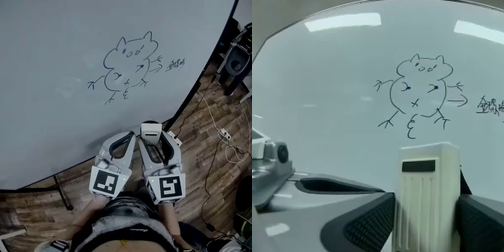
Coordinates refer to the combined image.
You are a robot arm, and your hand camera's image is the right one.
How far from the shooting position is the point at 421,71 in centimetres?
23.1

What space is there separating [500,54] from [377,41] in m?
0.298

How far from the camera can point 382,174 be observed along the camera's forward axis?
20.0 cm

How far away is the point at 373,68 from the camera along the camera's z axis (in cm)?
26.9

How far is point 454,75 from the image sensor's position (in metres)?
0.208

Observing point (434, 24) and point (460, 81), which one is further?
point (434, 24)

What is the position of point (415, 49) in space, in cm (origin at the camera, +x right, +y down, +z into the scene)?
(7.0, -16.9, 25.4)

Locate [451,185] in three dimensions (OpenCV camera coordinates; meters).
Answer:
(0.048, 0.042, 0.073)

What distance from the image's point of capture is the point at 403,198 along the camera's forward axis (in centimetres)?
9.2

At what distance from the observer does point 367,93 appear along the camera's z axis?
0.253 meters

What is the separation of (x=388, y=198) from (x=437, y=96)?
0.185 m

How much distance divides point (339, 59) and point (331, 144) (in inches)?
8.02

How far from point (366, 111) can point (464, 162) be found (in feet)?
0.618

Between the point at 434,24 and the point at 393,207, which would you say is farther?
the point at 434,24

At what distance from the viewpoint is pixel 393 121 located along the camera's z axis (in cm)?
21.9

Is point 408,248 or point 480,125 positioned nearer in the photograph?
point 408,248

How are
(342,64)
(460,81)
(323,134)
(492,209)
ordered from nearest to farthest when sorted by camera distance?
(492,209) < (460,81) < (323,134) < (342,64)

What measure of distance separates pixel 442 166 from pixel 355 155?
169mm

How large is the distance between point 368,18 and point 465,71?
0.333m

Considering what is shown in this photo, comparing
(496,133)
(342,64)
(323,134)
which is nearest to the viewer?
(496,133)

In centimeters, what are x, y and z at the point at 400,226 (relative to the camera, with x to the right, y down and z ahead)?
(1.2, 7.7, 8.4)

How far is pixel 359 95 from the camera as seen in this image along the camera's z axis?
258 mm

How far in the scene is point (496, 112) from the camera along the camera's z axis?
0.160 m
